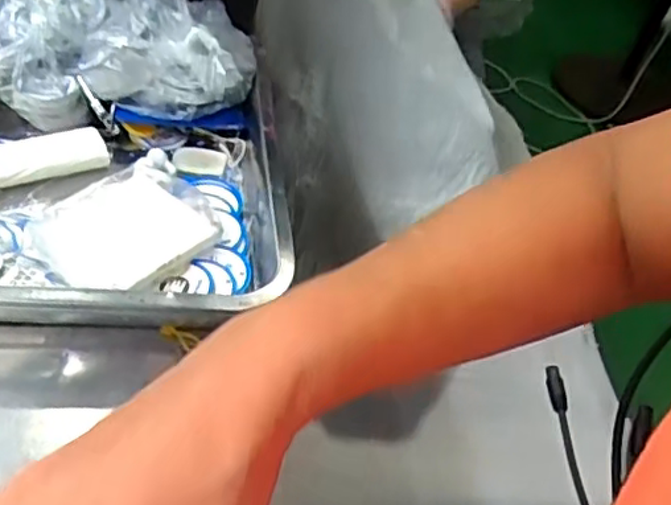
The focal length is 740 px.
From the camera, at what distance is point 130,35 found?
589mm

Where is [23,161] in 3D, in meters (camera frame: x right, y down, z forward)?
(-0.235, -0.068, 0.545)

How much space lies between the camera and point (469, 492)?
100.0 cm

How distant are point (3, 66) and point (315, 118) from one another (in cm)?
49.5

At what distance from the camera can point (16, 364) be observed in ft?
1.532

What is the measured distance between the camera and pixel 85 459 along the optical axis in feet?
0.674

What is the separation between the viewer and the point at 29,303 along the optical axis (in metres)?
0.418

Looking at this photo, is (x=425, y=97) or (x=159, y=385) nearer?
(x=159, y=385)

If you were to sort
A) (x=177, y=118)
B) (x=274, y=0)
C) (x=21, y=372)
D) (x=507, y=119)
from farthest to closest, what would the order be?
(x=507, y=119), (x=274, y=0), (x=177, y=118), (x=21, y=372)

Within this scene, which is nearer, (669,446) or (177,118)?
(669,446)

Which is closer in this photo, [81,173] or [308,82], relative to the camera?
[81,173]

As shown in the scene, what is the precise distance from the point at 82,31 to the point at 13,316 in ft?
0.938

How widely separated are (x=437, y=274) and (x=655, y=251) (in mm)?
94

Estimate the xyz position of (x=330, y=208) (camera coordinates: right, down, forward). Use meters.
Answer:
(-0.007, -0.061, 1.021)

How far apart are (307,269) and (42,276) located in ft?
1.872

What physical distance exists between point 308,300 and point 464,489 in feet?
2.717

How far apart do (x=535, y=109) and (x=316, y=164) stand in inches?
71.76

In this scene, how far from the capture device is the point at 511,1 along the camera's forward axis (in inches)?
75.71

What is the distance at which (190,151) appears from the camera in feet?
2.031

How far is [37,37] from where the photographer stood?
1.946 ft

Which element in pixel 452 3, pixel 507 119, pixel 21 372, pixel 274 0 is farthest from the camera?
pixel 507 119

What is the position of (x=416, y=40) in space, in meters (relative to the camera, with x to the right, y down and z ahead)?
(0.109, -0.285, 1.000)

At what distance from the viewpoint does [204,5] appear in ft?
2.098
